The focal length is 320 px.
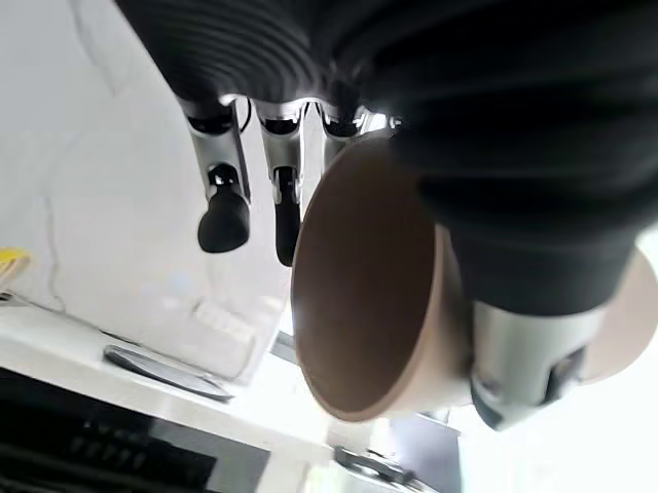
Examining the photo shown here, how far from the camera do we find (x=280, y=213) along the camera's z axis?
0.483ft

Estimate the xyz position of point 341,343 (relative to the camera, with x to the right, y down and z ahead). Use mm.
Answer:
(3, 33, 133)

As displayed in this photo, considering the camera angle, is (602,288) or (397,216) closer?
(602,288)

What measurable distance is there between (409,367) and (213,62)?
0.081 m

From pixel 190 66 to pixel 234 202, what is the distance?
5.4 centimetres

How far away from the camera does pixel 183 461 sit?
564 mm

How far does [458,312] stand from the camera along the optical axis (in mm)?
72

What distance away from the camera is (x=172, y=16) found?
6.0 centimetres

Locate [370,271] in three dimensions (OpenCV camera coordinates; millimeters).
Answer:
(16, 3, 144)

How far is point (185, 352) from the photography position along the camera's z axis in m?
1.048

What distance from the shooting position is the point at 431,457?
1133mm

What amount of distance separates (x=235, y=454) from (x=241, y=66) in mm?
696

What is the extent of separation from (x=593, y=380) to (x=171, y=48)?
0.528 feet

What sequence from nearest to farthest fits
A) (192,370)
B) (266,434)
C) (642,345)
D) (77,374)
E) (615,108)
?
(615,108)
(642,345)
(77,374)
(266,434)
(192,370)

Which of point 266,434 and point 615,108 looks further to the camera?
point 266,434

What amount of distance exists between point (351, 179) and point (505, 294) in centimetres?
7.8

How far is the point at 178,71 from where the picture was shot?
7.3cm

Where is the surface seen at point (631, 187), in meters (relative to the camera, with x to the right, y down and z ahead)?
(0.046, -0.012, 0.048)

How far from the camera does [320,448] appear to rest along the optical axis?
0.698m

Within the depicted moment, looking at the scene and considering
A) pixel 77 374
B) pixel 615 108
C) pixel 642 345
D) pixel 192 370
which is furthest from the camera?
pixel 192 370

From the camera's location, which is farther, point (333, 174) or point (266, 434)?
point (266, 434)

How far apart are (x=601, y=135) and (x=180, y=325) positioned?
1164 millimetres

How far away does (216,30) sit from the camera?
6.1cm
